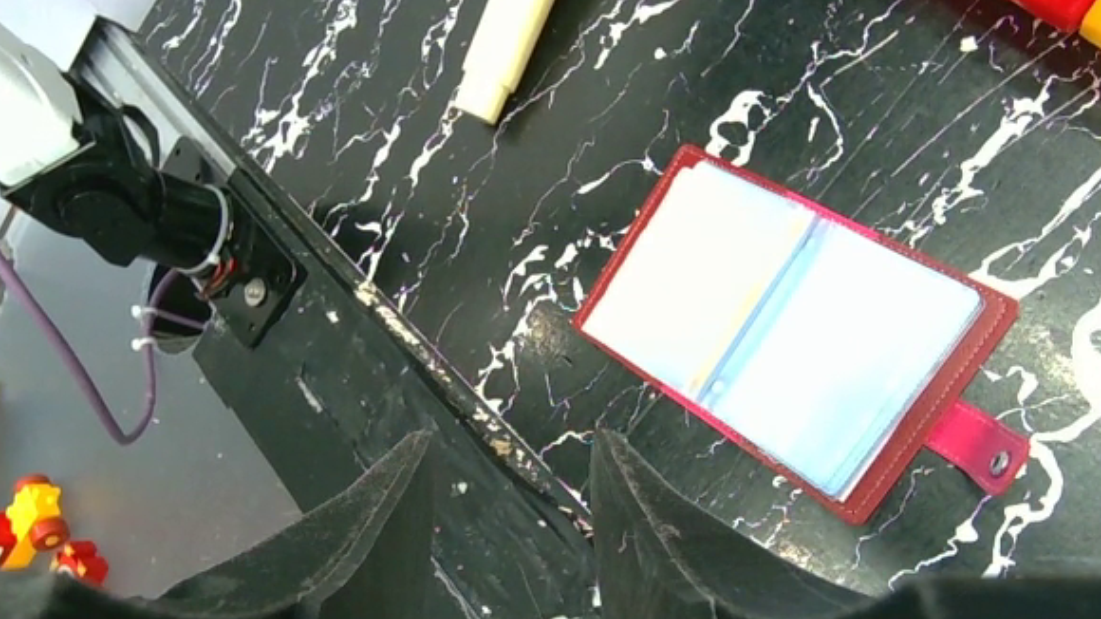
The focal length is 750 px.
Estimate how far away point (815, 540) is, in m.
0.30
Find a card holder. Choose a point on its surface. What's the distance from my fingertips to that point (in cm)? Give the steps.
Where the fingertips would meet: at (511, 450), depth: about 14.9 cm
Card holder: at (811, 335), depth: about 30.7 cm
Forward = object depth - fingertip depth = 30.7 - 14.9 = 15.8 cm
Right of the fingertips: about 12.2 cm
Down from the fingertips: about -2.6 cm
Total distance = sqrt(forward^2 + right^2 + down^2) = sqrt(15.8^2 + 12.2^2 + (-2.6)^2) = 20.1 cm
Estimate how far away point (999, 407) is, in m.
0.28
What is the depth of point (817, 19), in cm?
33.3
